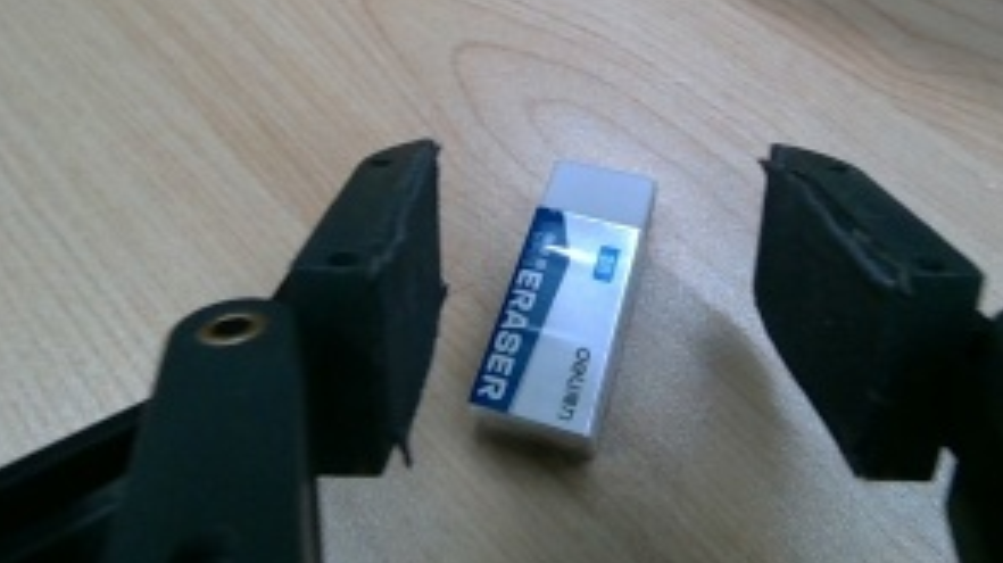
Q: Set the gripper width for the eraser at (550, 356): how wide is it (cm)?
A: 1.7 cm
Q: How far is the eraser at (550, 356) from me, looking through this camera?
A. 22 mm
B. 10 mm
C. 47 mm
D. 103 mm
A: D
